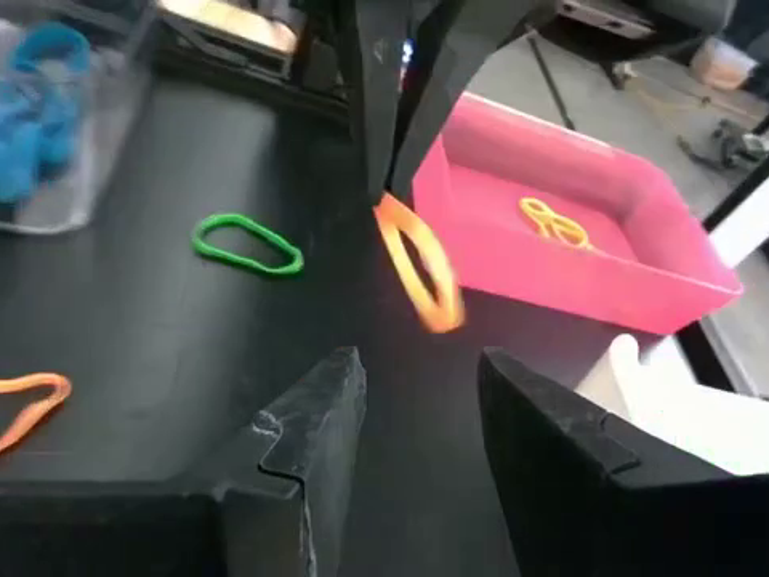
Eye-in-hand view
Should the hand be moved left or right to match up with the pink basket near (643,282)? From what I can see, right.
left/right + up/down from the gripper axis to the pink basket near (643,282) It's 185 millimetres to the right and 79 millimetres down.
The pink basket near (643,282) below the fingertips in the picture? No.
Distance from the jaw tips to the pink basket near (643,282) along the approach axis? That'd be 266 millimetres.
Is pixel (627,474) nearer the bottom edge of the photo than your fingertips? Yes.
